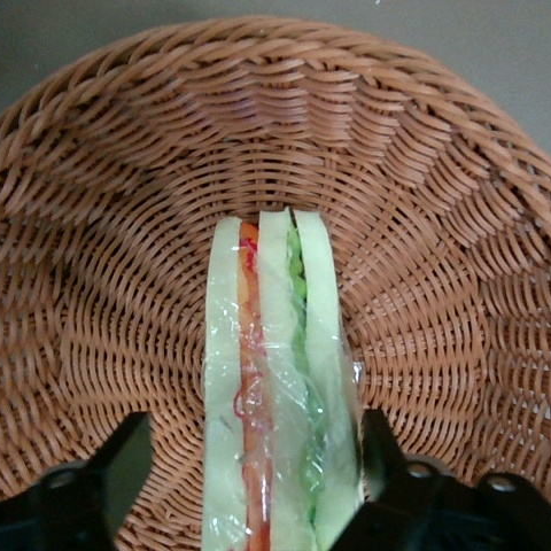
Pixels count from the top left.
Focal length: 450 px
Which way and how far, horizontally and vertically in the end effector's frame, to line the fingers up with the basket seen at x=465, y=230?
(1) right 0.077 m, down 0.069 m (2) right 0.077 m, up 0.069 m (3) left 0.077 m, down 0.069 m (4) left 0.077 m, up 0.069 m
2
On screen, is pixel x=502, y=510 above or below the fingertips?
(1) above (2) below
2
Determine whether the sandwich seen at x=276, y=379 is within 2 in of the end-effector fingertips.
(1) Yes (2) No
1
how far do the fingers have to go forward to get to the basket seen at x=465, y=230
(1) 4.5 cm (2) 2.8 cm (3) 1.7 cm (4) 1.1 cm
1
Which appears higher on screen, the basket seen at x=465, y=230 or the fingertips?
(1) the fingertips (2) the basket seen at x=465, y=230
2
